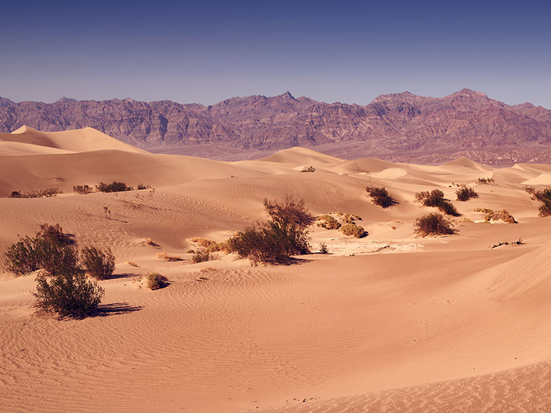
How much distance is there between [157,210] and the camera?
88.1ft

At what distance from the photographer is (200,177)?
2015 inches

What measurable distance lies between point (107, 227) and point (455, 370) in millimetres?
18843

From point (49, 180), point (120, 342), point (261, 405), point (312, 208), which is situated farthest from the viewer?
point (49, 180)

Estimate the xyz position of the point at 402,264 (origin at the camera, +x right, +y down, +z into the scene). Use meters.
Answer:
(3.96, 1.81, 15.37)

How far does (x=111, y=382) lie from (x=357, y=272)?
8435 mm

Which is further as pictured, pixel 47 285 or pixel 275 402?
pixel 47 285

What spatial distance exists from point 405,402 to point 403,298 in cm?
711

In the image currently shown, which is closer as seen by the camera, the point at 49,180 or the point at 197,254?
the point at 197,254

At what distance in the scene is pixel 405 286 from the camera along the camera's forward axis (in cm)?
1277

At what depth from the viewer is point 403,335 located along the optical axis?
9.30 meters

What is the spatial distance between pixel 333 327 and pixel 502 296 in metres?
3.69

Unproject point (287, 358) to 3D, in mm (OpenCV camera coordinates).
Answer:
(241, 2590, 8682)

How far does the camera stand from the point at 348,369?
782 centimetres

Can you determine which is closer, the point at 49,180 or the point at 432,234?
the point at 432,234

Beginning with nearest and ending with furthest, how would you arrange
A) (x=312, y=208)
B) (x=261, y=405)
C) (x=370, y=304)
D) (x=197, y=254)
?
(x=261, y=405), (x=370, y=304), (x=197, y=254), (x=312, y=208)

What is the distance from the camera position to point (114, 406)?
709 centimetres

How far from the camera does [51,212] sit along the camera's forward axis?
23.5m

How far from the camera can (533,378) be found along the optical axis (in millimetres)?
5109

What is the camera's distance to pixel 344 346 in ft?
29.8

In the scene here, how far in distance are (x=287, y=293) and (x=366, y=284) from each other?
2.16 m

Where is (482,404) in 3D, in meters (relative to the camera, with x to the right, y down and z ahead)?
(1.99, 1.92, 4.64)

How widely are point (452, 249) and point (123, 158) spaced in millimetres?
41774
